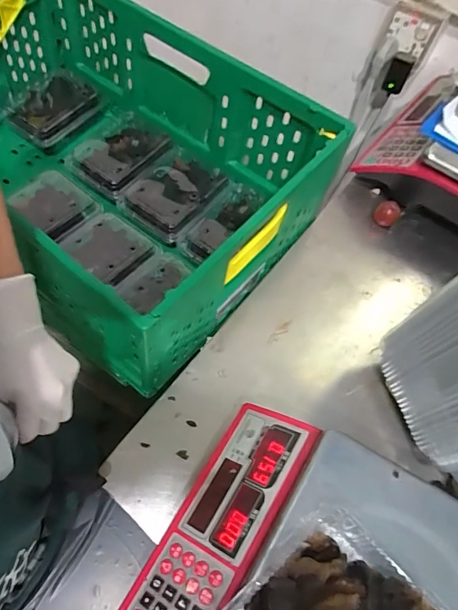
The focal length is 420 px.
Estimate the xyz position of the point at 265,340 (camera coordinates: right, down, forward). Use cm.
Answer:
(4.5, 5.4, 59.0)

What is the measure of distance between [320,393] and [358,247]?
0.24 m

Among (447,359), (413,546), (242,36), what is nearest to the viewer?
(413,546)

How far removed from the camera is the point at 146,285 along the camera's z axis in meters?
0.60

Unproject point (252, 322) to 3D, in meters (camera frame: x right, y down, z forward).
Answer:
(0.028, 0.030, 0.597)

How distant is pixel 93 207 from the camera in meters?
0.68

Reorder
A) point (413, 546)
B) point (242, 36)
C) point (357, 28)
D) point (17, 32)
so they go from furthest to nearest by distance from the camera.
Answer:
1. point (242, 36)
2. point (357, 28)
3. point (17, 32)
4. point (413, 546)

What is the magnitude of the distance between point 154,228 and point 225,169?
6.55 inches

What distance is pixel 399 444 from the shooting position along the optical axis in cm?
54.5

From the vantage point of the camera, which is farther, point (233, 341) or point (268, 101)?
point (268, 101)

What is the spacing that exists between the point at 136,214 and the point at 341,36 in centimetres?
53.8

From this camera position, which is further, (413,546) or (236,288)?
(236,288)

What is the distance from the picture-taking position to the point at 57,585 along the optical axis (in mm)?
395

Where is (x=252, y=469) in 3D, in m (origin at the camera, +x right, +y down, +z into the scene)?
(0.023, 0.180, 0.444)

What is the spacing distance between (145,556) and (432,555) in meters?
0.28

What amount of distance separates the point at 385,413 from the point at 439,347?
0.440 feet

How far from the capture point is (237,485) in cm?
43.4

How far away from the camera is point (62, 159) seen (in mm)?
767

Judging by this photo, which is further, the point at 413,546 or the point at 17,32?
the point at 17,32

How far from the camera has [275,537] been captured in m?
0.37

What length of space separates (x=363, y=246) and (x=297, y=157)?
164mm

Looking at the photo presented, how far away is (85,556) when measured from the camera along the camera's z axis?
412mm

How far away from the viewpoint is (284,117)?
25.26 inches
